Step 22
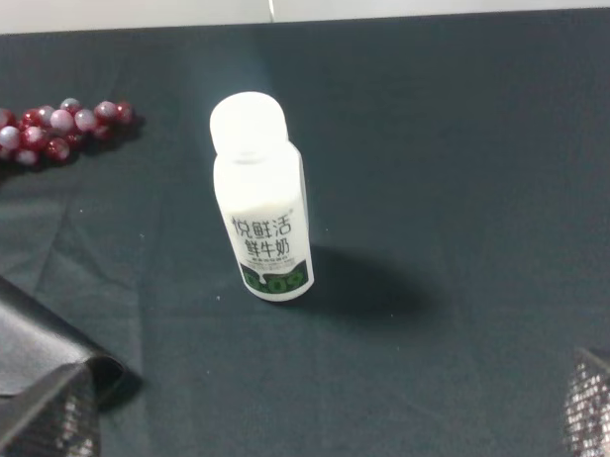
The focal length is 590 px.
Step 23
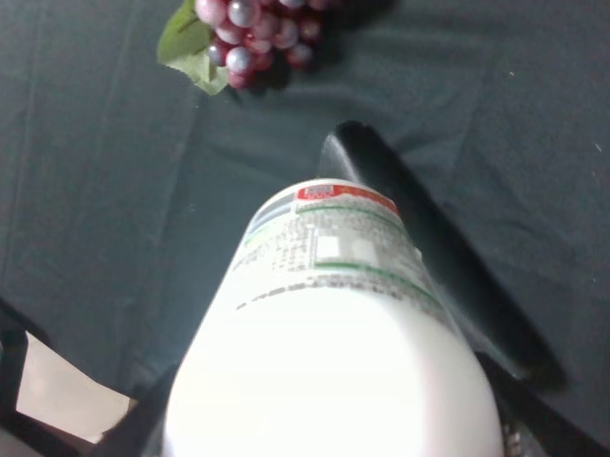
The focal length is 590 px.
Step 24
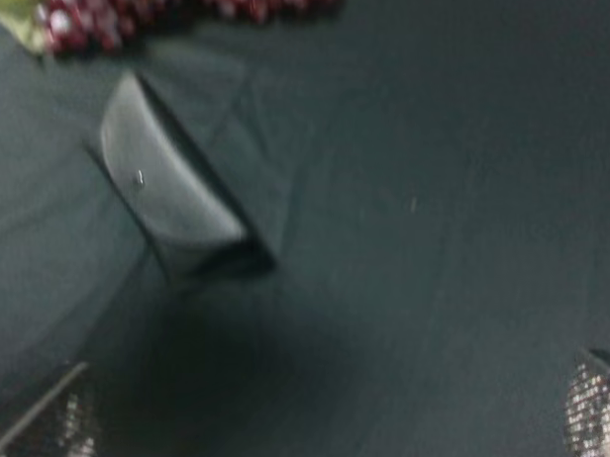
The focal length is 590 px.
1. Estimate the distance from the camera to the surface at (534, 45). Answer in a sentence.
The surface at (534, 45) appears at a camera distance of 52.2 cm.
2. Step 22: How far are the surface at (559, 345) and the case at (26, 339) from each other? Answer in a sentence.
distance from the surface at (559, 345) to the case at (26, 339) is roughly 34.2 cm
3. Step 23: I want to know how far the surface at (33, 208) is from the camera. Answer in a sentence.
The depth of the surface at (33, 208) is 53.2 cm.
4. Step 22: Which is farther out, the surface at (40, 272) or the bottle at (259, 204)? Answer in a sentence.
Out of the surface at (40, 272) and the bottle at (259, 204), the one further from the camera is the surface at (40, 272).
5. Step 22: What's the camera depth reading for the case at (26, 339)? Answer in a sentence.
The depth at the case at (26, 339) is 38.5 cm.
